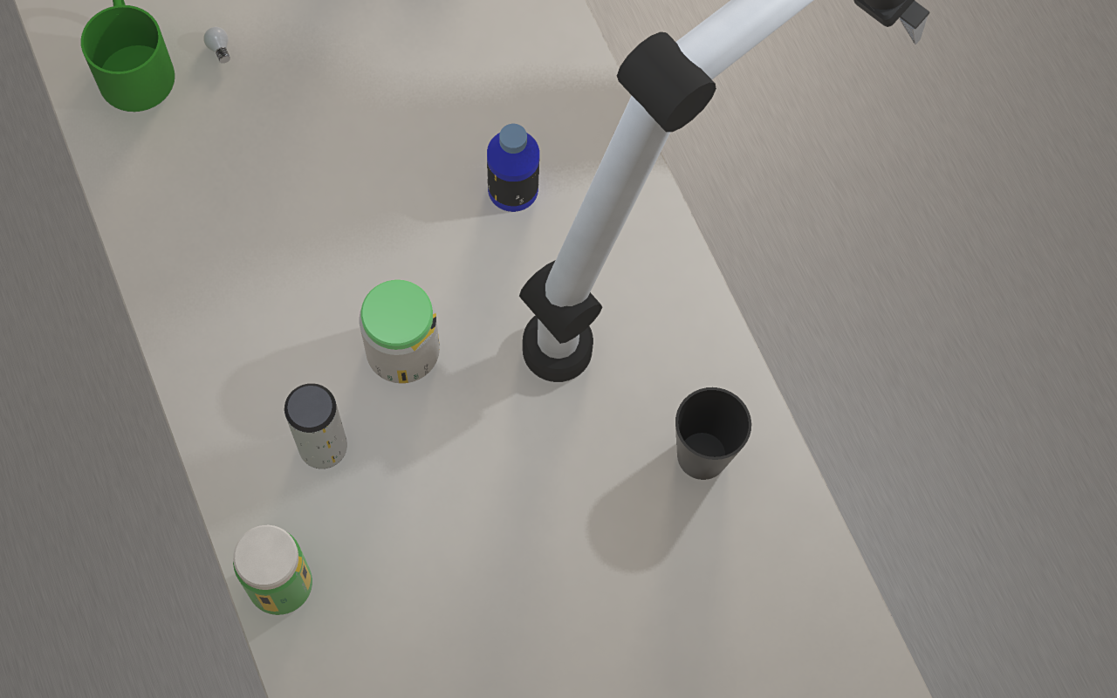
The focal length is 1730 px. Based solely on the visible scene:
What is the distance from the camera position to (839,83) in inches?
122.17

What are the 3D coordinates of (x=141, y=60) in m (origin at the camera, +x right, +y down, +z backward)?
(-0.493, -0.341, -2.043)

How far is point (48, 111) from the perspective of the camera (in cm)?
304.2

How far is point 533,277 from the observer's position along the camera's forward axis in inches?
69.91

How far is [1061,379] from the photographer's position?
9.545 feet

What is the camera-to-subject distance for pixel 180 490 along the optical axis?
280.0 centimetres

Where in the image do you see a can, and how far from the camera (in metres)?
(316, 426), 1.749 metres

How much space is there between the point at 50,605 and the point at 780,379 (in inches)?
48.78

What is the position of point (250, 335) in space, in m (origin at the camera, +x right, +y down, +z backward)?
(-0.343, -0.015, -1.925)

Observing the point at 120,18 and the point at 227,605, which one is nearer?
the point at 120,18

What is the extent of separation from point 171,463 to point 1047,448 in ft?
4.73

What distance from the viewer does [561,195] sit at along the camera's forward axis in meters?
2.00

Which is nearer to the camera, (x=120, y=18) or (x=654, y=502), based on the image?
(x=654, y=502)

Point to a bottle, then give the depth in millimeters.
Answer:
(513, 168), 1898 millimeters

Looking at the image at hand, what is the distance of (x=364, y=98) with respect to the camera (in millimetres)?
2037

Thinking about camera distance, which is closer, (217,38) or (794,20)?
(217,38)

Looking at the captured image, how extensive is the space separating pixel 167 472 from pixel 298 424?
3.715ft

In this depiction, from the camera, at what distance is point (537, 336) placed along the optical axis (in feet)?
6.22

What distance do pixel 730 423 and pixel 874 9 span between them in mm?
455
